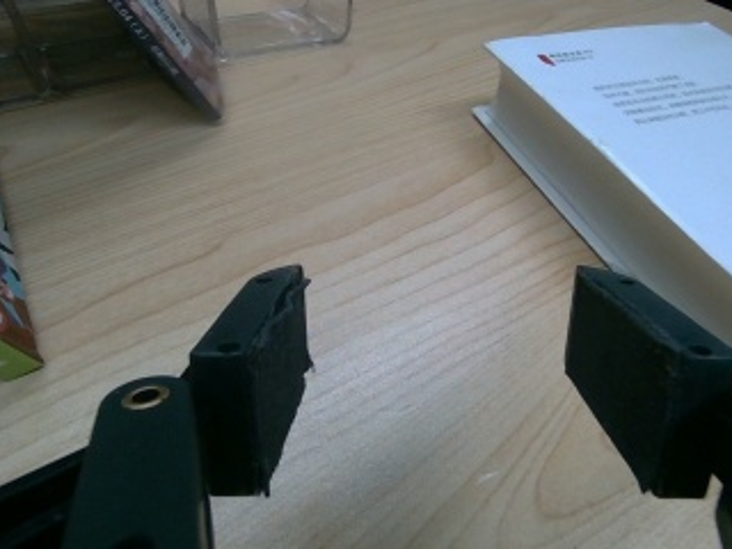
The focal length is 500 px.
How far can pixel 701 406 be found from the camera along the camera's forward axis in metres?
0.066

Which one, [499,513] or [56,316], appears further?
[56,316]

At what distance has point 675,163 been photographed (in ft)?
0.559

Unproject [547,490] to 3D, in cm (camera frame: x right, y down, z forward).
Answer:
(4.9, 5.8, 13.0)

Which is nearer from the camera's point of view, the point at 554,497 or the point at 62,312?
the point at 554,497

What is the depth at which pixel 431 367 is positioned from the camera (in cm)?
15.3

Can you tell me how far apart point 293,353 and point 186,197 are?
0.418 feet

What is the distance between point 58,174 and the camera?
19.8 centimetres

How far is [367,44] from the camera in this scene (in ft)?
0.973

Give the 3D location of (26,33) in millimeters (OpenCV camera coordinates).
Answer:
(-164, -117, 247)

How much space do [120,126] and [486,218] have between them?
6.44 inches

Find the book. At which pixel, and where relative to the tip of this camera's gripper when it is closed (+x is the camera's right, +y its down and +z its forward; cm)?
(730,149), offset (12.2, -5.5, 6.6)

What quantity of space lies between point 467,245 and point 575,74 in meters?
0.092

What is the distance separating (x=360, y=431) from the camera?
0.138m

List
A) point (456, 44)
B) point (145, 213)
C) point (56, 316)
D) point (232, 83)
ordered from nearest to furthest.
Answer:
1. point (56, 316)
2. point (145, 213)
3. point (232, 83)
4. point (456, 44)

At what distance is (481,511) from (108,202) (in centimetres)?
16.7

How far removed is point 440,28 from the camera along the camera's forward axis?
12.65 inches

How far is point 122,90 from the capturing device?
9.51 inches
